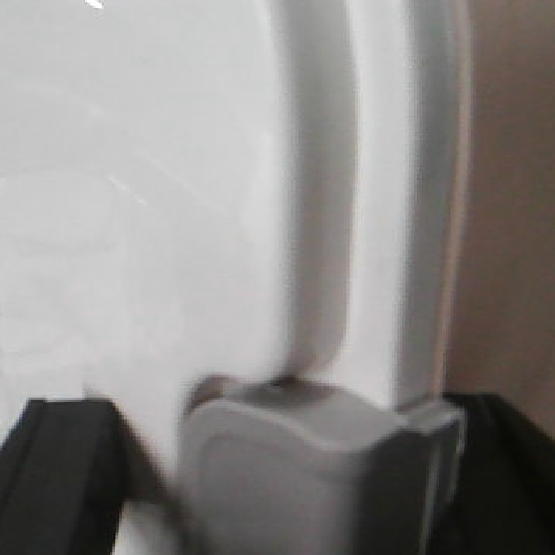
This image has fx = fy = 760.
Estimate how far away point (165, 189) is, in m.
0.091
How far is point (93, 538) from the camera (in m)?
0.087
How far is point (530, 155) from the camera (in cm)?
9.0
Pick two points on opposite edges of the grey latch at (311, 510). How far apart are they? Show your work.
Physical size ≈ 3.2 cm
Edges: (186, 510), (439, 510)
Size in the image = 439 - 186 = 253 px
